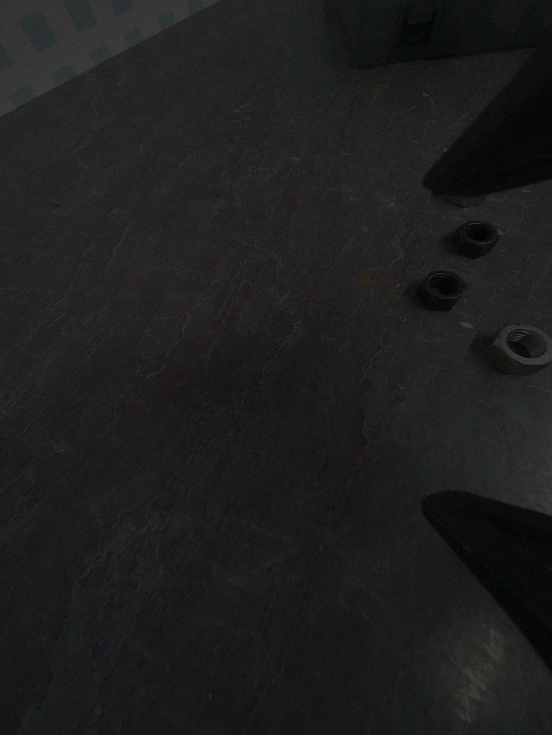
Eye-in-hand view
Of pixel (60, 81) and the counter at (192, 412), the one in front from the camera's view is the counter at (192, 412).
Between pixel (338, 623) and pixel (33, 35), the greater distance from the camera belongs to pixel (33, 35).
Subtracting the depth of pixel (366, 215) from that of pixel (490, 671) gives -0.098 metres.
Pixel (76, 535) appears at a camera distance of 0.149 metres.
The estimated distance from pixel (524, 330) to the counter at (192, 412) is 0.168 metres.
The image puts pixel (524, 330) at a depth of 0.161 metres.
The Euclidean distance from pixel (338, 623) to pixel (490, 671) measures 0.051 metres.
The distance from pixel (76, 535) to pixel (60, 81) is 0.538 metres.
